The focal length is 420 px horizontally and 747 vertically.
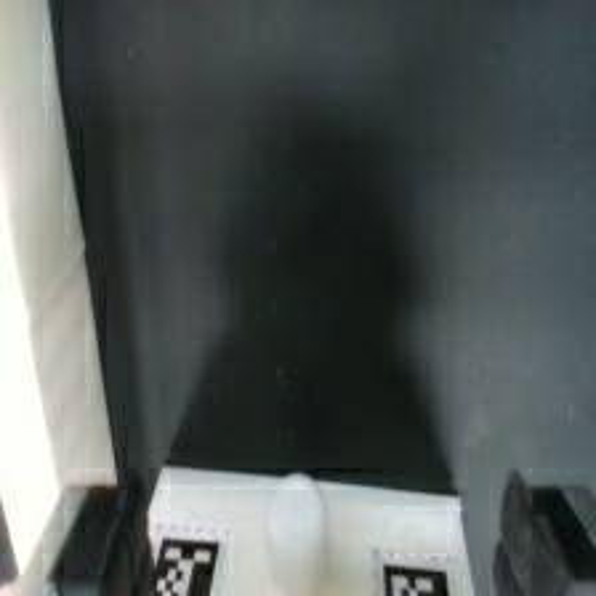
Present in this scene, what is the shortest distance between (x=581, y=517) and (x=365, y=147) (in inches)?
3.07

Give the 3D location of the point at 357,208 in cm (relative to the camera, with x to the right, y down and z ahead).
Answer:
(1.8, -1.5, 13.4)

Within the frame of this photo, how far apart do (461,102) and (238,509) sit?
10.9cm

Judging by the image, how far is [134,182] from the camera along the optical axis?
0.14 m

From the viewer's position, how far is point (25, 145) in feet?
0.39

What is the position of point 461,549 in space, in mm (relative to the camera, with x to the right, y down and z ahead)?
(56, 50, 147)

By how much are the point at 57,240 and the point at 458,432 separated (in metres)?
0.14

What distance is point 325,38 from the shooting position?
122mm

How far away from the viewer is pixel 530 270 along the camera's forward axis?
13.4 centimetres

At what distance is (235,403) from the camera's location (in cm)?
15.8

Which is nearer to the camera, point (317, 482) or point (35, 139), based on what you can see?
point (35, 139)

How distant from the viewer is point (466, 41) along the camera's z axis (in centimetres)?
11.8

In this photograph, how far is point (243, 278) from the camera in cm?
14.4

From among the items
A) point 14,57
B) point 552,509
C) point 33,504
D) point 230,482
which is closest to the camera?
point 552,509

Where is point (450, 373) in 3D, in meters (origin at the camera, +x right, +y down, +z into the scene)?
(0.052, 0.016, 0.147)

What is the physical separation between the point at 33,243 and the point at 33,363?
0.02 metres

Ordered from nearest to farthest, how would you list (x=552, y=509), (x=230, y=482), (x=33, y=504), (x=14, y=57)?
(x=552, y=509) < (x=14, y=57) < (x=33, y=504) < (x=230, y=482)

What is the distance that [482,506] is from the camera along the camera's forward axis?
160 mm

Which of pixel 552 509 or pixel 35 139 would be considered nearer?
pixel 552 509

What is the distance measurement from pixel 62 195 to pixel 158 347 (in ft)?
0.14

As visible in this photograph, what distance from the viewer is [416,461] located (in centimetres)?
15.7

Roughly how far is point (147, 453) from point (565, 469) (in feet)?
0.52

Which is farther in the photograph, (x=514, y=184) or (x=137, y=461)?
(x=137, y=461)
